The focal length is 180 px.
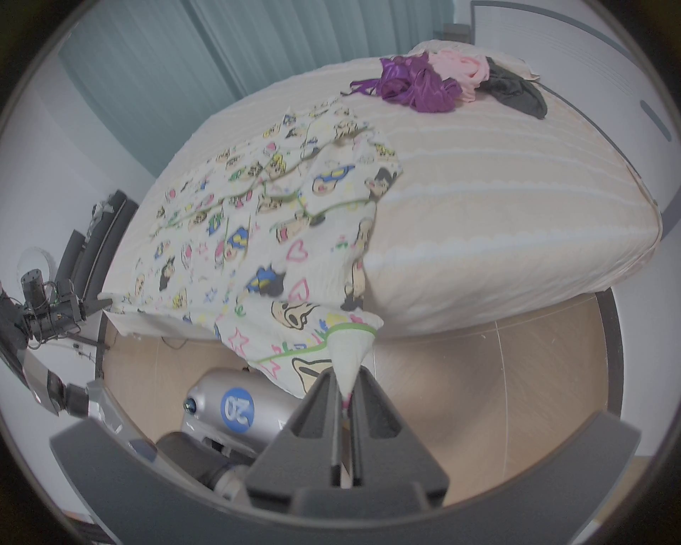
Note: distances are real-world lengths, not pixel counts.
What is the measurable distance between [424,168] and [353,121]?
0.149 metres

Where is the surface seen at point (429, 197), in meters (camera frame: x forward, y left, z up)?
(0.187, -0.102, 0.085)

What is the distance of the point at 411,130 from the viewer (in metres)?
0.250

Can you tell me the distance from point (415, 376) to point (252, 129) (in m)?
0.875

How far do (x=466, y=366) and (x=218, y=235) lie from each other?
0.671 meters

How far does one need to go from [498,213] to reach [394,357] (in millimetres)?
470

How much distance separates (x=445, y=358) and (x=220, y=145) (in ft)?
3.164

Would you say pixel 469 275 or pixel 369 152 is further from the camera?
pixel 369 152

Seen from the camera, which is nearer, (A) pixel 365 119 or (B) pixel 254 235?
(B) pixel 254 235

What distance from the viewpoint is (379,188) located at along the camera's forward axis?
0.652 ft

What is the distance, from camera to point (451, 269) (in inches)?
6.47

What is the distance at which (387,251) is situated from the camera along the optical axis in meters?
0.177

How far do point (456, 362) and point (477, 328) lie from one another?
127 mm

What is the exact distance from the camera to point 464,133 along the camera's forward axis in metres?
0.224

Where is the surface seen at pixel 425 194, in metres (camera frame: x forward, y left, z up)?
(0.190, -0.099, 0.089)

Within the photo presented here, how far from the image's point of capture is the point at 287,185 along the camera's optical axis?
0.810ft

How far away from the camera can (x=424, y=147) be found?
226 millimetres

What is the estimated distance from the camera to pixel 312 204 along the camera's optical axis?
7.69 inches

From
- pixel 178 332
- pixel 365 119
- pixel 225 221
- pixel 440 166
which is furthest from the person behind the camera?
pixel 178 332

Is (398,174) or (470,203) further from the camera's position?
(398,174)

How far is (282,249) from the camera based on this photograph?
0.172 metres

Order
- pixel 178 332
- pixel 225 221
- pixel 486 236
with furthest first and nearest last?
pixel 178 332 → pixel 225 221 → pixel 486 236

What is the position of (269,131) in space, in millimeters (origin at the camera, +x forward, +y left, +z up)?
(343, 162, 324)
